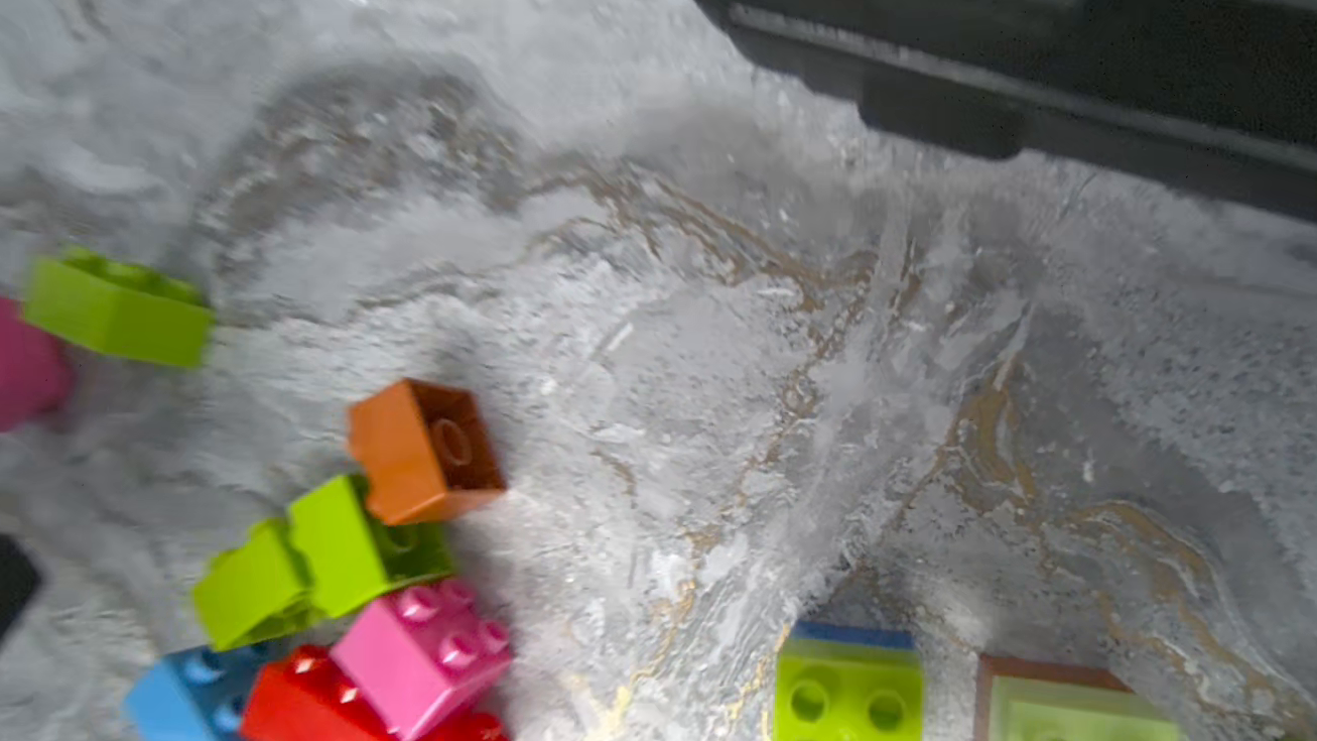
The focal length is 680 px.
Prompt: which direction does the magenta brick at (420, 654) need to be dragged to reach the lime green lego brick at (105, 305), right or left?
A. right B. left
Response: B. left

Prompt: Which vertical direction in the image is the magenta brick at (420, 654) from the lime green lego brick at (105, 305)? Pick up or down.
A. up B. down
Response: B. down

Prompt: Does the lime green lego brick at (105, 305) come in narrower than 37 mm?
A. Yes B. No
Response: A. Yes

